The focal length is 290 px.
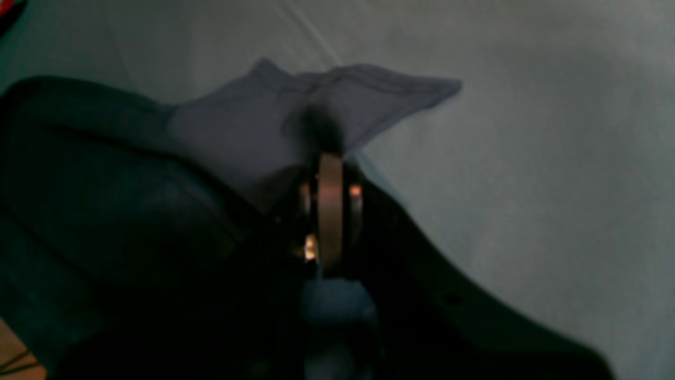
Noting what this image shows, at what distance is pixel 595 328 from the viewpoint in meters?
0.159

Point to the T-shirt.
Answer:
[317,110]

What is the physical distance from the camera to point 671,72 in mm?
156
